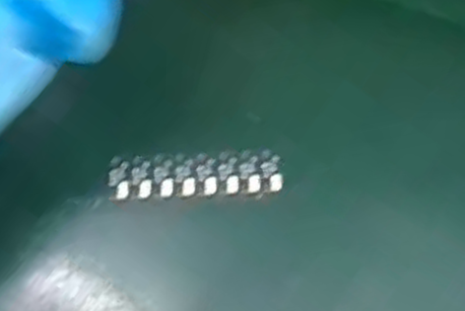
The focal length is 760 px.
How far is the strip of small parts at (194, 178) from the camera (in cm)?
35.7
